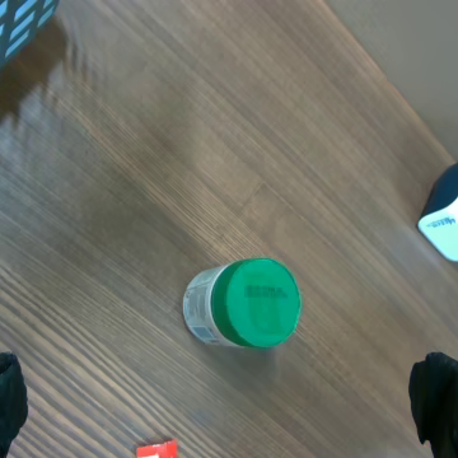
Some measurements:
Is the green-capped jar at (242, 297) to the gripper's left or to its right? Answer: right
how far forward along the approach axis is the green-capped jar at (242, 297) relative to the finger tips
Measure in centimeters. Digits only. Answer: 17
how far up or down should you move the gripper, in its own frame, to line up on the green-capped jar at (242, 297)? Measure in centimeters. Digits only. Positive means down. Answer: 10
